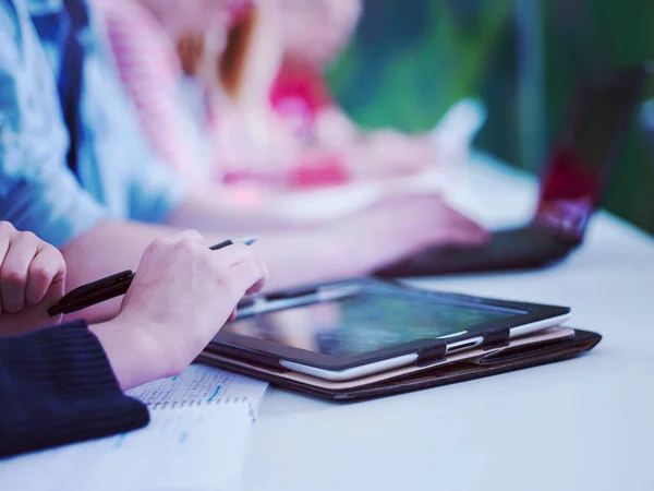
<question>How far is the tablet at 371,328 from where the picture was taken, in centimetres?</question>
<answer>roughly 79.6 cm</answer>
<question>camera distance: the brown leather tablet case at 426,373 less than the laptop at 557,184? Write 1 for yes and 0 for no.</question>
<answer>1</answer>
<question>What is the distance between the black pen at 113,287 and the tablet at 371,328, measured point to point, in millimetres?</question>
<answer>roughly 172 mm</answer>
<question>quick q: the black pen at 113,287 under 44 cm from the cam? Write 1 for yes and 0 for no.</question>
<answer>0</answer>
